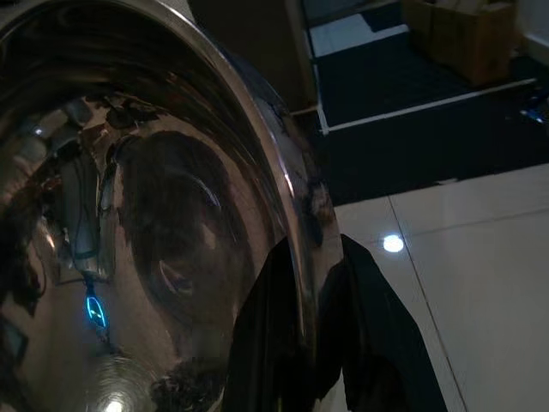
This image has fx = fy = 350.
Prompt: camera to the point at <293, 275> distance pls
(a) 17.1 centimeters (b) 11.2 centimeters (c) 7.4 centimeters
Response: (c) 7.4 centimeters

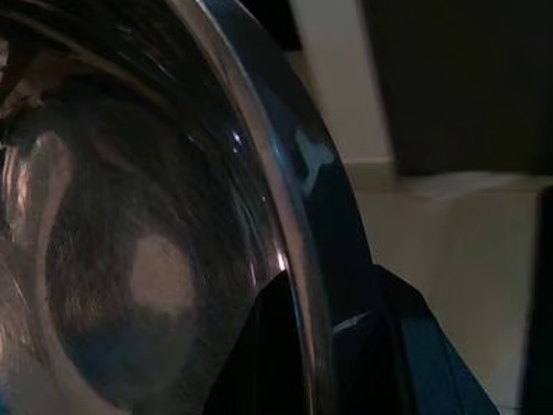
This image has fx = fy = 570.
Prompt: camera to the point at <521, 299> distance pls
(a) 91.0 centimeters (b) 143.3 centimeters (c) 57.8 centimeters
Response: (a) 91.0 centimeters

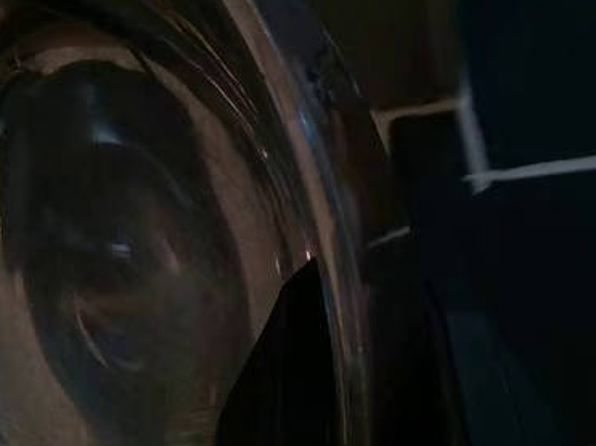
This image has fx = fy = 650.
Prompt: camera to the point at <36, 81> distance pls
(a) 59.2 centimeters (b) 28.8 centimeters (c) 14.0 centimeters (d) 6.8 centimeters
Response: (c) 14.0 centimeters

